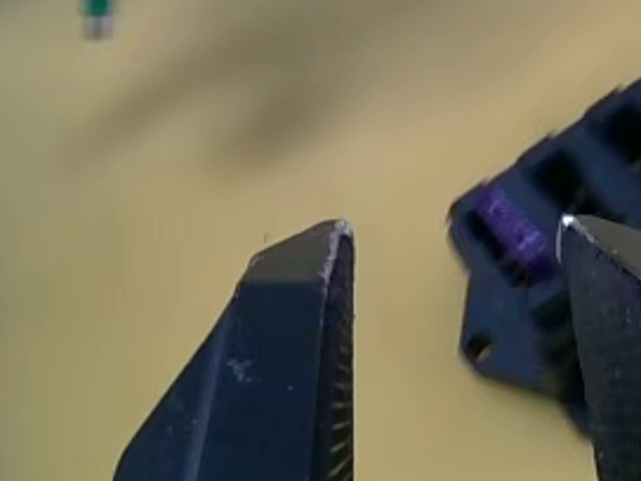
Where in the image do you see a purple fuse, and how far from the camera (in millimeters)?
(512, 234), 166 millimeters

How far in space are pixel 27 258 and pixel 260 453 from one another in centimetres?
21.5

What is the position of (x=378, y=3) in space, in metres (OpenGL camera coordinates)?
(0.016, 0.066, -0.254)

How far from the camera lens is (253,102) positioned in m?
0.256

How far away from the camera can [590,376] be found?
96 millimetres

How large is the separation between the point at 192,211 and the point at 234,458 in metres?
0.183

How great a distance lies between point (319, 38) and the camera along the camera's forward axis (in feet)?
0.844

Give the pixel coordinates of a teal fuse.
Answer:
(97,1)

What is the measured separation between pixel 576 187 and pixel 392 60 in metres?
0.083

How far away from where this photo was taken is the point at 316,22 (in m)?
0.261

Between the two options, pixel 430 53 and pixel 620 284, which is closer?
pixel 620 284

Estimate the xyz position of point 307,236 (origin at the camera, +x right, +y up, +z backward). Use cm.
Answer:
(-0.1, 0.1, -9.2)

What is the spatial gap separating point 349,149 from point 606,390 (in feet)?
0.490

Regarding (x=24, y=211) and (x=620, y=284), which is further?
(x=24, y=211)

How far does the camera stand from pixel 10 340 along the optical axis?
0.252 metres

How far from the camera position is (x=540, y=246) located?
0.161m

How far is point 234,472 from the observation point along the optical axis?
6.4 cm

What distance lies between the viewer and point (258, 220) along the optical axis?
0.233 meters
